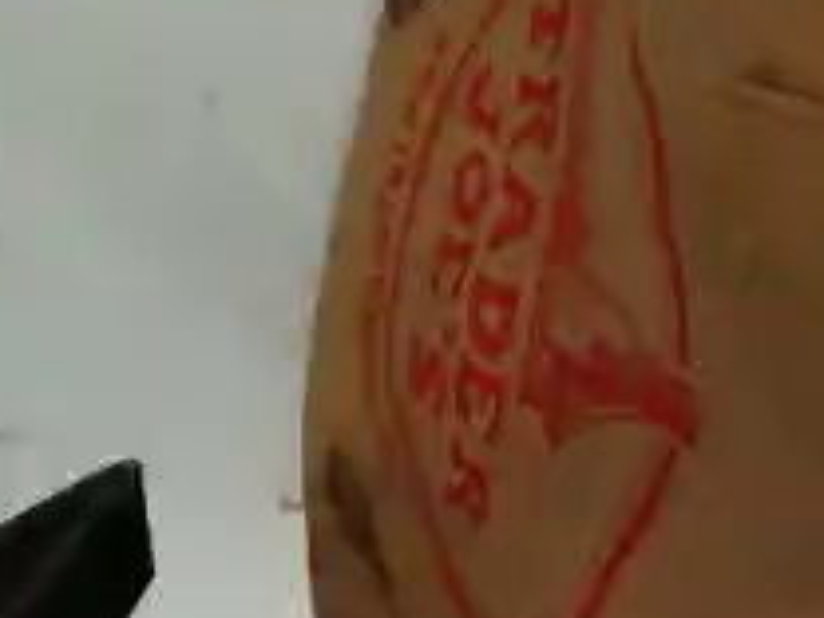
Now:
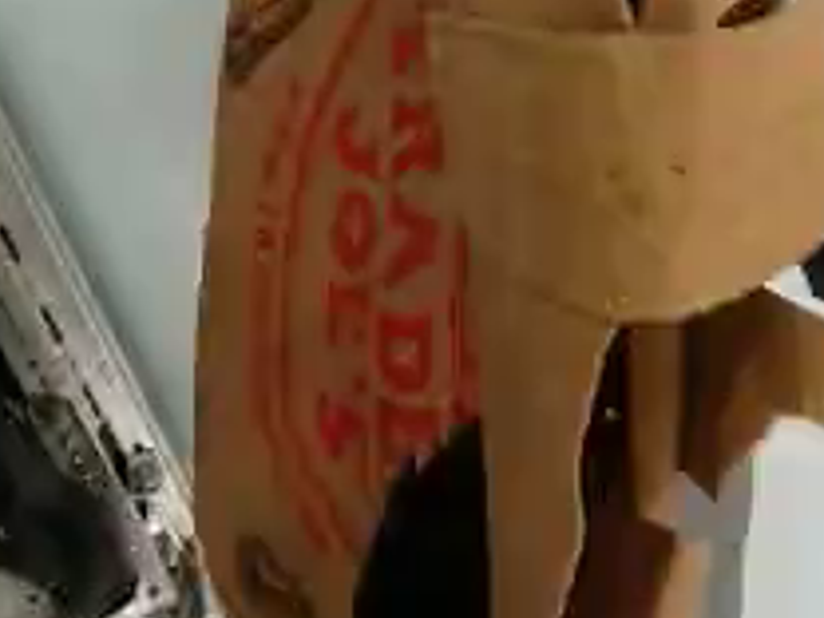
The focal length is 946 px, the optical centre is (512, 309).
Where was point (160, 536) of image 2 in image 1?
out of view
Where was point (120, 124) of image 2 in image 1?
out of view
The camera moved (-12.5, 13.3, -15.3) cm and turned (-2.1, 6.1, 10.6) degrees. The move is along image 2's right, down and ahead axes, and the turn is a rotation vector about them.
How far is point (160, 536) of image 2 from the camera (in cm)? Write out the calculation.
Match in image 1: out of view, so can't triangulate
Estimated depth ≈ 57.4 cm
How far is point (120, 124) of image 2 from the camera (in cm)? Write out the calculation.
Match in image 1: out of view, so can't triangulate
Estimated depth ≈ 55.3 cm
